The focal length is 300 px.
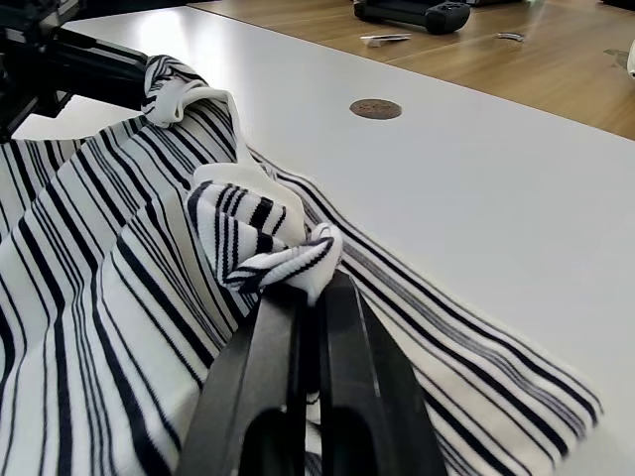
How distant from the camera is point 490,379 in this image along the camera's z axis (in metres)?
0.119

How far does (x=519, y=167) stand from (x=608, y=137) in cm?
12.8

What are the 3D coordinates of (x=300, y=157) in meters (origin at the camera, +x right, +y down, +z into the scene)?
(-0.012, -0.080, 0.241)

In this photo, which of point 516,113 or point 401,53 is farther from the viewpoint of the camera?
point 401,53

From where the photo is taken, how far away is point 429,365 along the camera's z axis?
0.123m

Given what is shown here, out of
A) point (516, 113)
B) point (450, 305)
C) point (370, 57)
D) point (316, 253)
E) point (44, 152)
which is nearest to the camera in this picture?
point (316, 253)

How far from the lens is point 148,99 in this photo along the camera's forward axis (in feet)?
0.570

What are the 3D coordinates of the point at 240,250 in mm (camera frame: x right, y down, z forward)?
(-19, -2, 75)

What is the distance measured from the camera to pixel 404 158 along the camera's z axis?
24.4 cm

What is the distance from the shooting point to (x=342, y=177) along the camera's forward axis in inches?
8.76

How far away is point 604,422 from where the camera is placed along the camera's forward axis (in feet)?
0.359

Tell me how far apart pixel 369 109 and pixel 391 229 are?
7.35 inches

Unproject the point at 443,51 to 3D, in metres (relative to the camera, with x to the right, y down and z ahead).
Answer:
(0.199, -0.321, 0.471)

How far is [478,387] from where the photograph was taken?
117mm

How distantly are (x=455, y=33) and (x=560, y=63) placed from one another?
20.0 centimetres

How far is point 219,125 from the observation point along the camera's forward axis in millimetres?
188

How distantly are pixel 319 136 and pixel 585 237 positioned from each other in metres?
0.205

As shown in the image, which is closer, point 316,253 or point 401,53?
point 316,253

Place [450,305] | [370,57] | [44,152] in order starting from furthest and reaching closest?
[370,57], [44,152], [450,305]

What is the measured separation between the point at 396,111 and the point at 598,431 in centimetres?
29.3

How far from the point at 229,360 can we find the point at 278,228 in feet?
0.118

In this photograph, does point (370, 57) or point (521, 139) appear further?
point (370, 57)

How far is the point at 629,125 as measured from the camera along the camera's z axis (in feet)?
1.013
